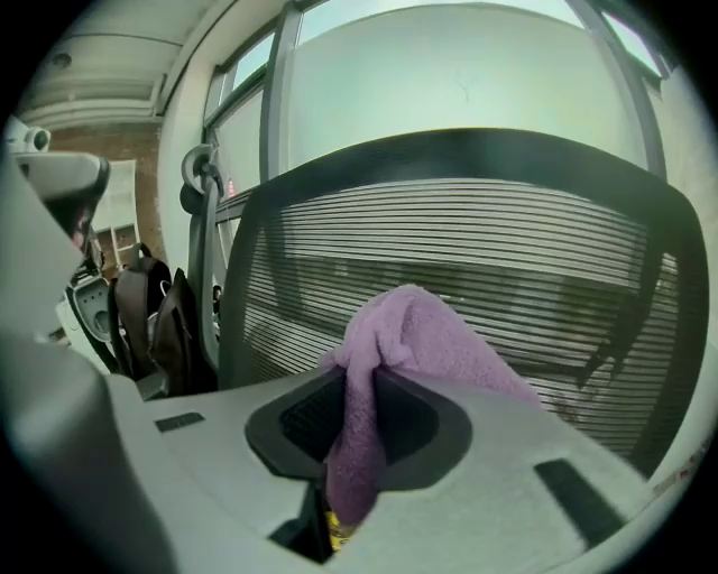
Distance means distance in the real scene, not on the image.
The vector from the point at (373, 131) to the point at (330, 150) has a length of 204 millimeters.
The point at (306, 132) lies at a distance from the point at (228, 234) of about 1113 millimeters.
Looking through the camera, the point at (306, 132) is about 633 millimeters away.
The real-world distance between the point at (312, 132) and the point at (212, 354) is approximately 955 millimeters.
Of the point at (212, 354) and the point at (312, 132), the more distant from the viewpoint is the point at (312, 132).
